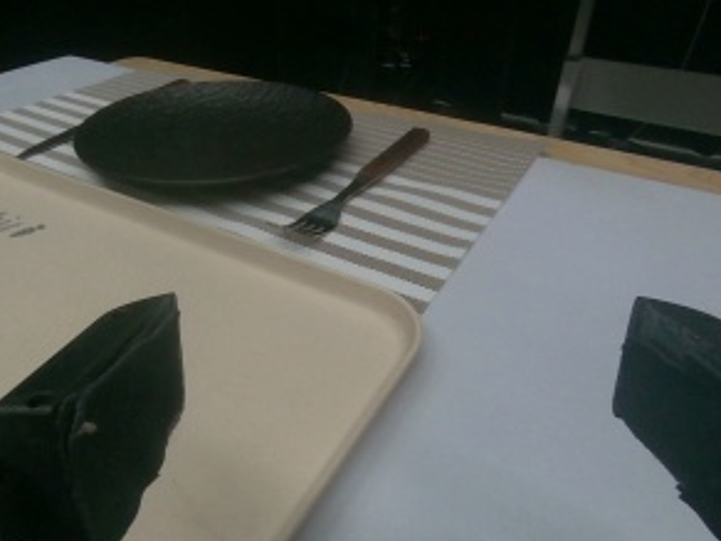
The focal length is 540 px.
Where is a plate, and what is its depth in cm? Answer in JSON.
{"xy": [228, 129], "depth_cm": 44.1}
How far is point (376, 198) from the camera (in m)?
0.365
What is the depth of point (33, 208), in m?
0.348
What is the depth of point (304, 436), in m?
0.212
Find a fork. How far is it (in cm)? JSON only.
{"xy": [317, 221], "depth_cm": 33.9}
